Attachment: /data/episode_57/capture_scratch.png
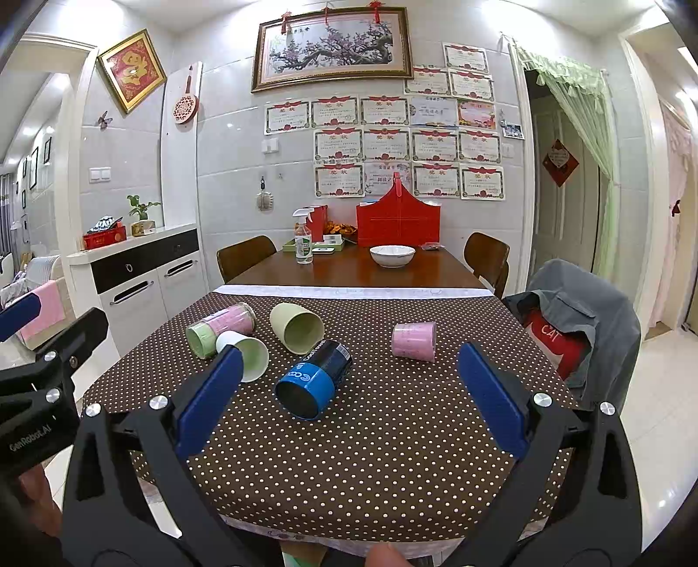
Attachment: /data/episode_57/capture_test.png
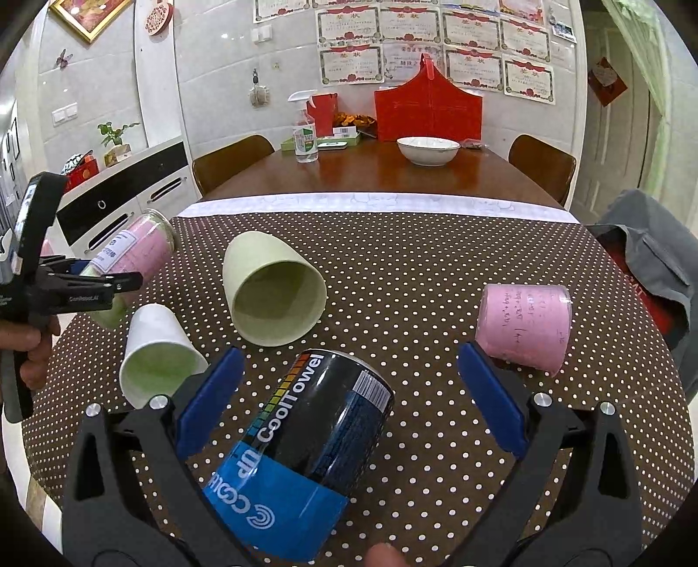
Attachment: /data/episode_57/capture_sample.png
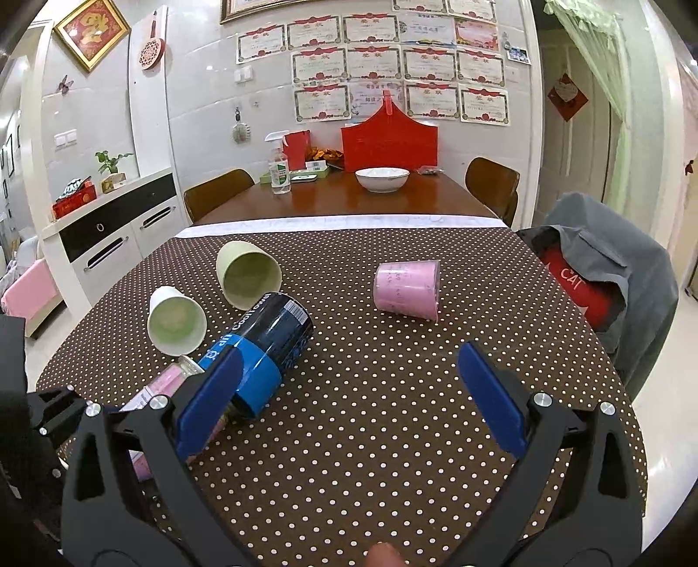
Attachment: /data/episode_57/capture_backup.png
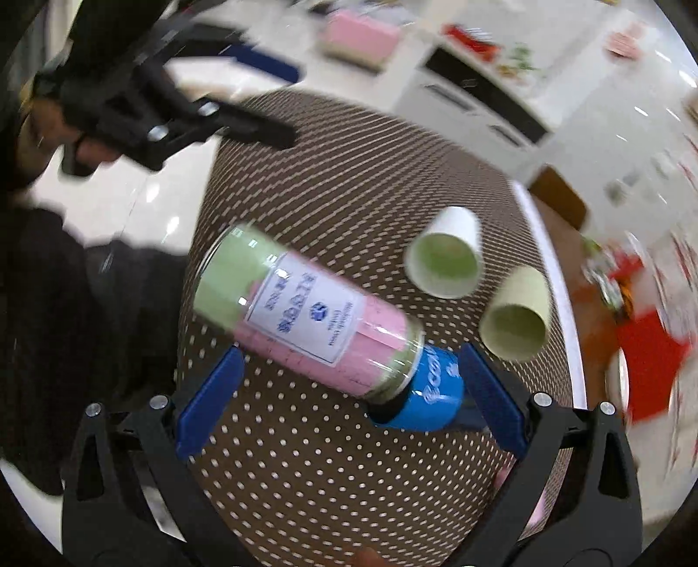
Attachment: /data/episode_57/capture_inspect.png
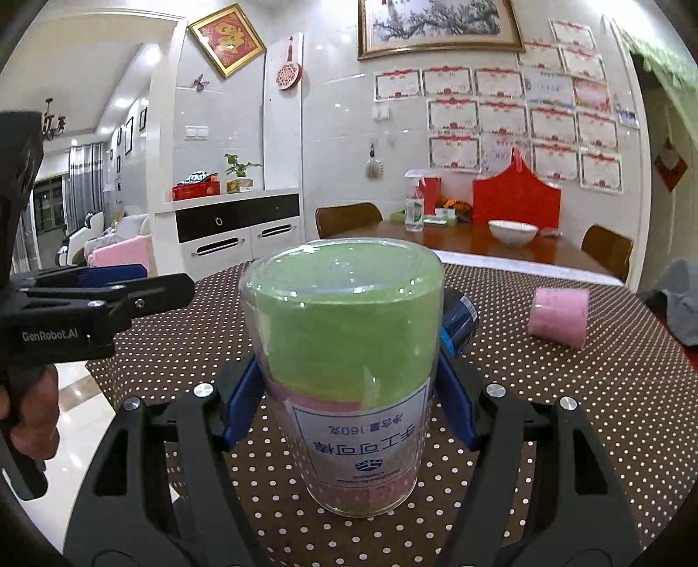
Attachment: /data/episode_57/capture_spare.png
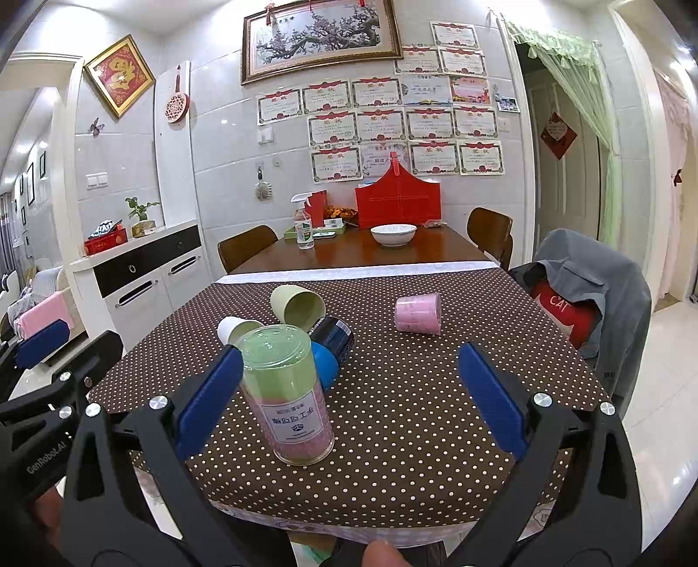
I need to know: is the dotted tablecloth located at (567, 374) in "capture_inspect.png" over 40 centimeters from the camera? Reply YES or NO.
NO
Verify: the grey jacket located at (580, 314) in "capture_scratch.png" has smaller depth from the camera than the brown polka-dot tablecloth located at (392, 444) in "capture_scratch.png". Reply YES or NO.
NO
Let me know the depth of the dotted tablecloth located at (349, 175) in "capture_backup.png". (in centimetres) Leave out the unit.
29.3
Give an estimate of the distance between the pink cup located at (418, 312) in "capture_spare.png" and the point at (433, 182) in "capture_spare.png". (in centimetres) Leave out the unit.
100.0
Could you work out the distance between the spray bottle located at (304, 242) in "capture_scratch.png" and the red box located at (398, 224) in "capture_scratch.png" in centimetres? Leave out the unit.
49.3
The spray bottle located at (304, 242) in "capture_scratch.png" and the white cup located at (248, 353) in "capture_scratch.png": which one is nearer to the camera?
white cup
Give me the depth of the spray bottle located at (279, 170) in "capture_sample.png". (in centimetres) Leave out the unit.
83.6
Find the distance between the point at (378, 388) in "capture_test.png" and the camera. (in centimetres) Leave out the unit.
12.8
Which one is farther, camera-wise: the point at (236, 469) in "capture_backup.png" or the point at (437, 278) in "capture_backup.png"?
point at (437, 278) in "capture_backup.png"
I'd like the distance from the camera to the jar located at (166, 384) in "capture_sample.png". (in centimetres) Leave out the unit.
15.1
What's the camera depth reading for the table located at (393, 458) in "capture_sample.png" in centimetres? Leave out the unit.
16.4
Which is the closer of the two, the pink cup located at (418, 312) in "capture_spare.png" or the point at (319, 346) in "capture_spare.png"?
point at (319, 346) in "capture_spare.png"
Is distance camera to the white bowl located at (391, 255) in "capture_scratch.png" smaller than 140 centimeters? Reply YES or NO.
YES
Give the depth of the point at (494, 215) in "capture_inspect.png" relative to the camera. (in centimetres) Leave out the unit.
104.1
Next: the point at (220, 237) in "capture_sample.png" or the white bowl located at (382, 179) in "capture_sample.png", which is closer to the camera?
point at (220, 237) in "capture_sample.png"
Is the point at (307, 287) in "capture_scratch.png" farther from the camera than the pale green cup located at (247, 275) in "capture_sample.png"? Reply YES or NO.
YES
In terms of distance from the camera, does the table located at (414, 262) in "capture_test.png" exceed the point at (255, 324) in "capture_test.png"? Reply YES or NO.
YES
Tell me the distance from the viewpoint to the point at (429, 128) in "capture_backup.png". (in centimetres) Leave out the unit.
115.7
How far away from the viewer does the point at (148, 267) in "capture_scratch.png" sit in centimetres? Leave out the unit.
115.4
